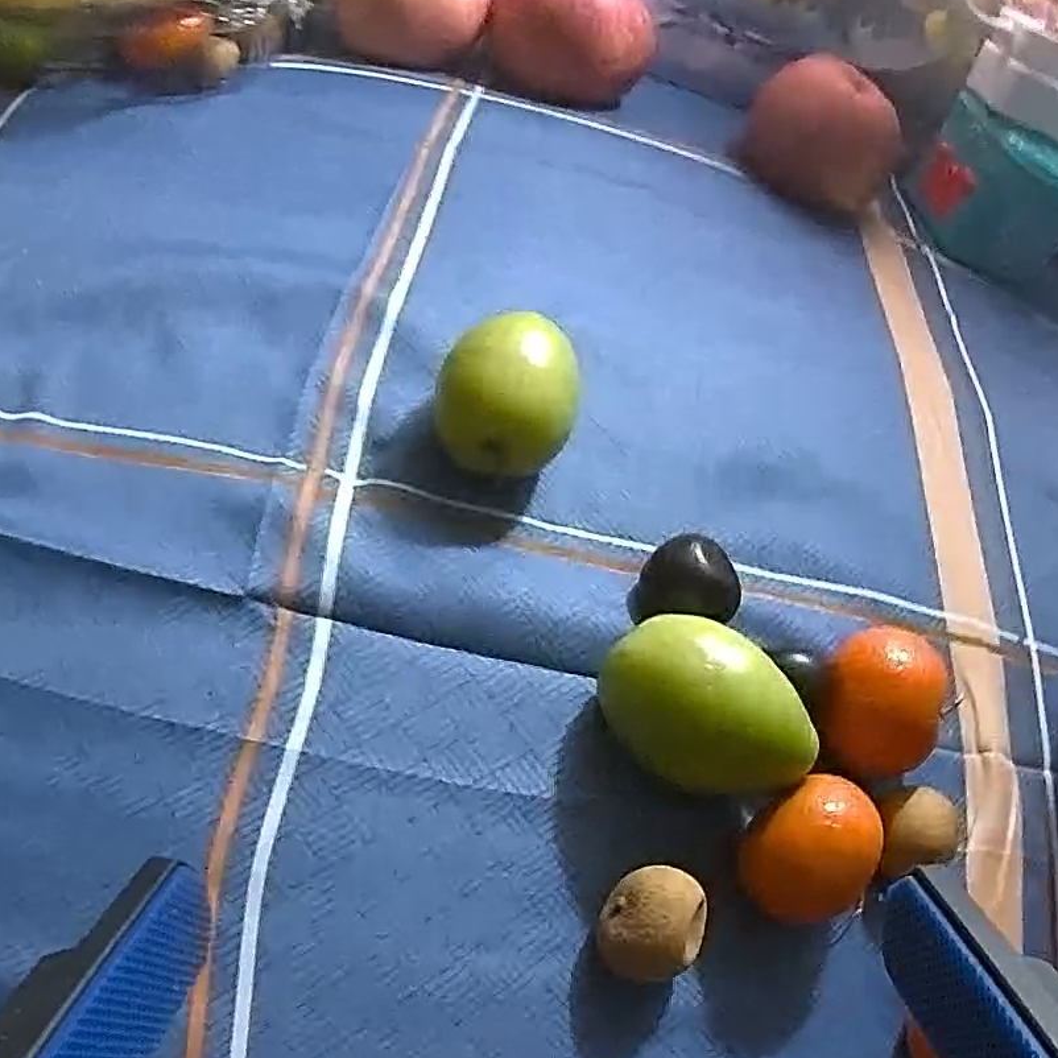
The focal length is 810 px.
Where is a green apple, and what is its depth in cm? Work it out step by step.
Pixel: (507, 385)
Edge pixels: (435, 394), (579, 394)
Size in pixels = 579 - 435 = 144 px
Actual size ~ 3.7 cm
Depth = focal length * actual size / size in pixels = 810 * 3.7 / 144 = 20.8 cm
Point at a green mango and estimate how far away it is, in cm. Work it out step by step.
Pixel: (690, 695)
Edge pixels: (635, 628), (771, 789)
Size in pixels = sqrt((771 - 635)**2 + (789 - 628)**2) = 211 px
Actual size ~ 4.8 cm
Depth = focal length * actual size / size in pixels = 810 * 4.8 / 211 = 18.4 cm
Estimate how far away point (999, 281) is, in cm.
37.0
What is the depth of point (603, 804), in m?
0.191
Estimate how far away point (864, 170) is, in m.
0.309
